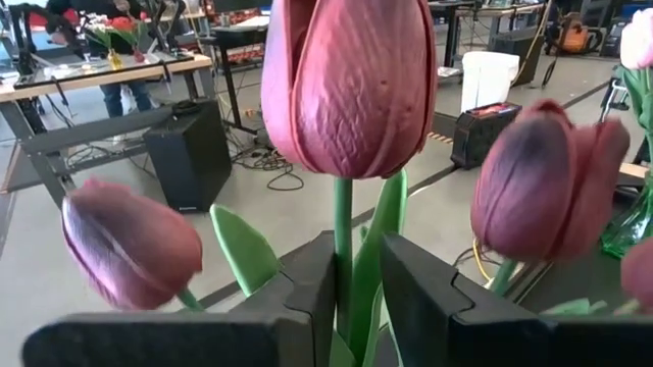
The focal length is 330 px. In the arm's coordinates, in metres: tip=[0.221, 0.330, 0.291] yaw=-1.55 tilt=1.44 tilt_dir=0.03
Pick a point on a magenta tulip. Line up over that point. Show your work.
Magenta tulip: at (349, 82)
Spot straight below the gripper: (360, 244)
Offset right in the picture ≈ -0.001 m
Offset up in the picture ≈ -0.008 m, ignoring height (the point only appears above the landing spot because of the viewpoint)
Picture right, in the arm's axes = (cos(yaw), sin(yaw)) = (cos(-1.55), sin(-1.55)) = (0.021, -1.000)
Picture up, in the arm's axes = (-sin(yaw), cos(yaw)) = (1.000, 0.021)
Move = offset right × picture right + offset up × picture up = -0.001 × (0.021, -1.000) + (-0.008) × (1.000, 0.021) = (-0.008, 0.001) m
Target = tip + move = (0.221, 0.330) + (-0.008, 0.001) = (0.213, 0.331) m
Length of the move = √((-0.008)² + 0.001²) = 0.008 m
Already lined up (within 0.02 m)? 0.008 < 0.02, so yes
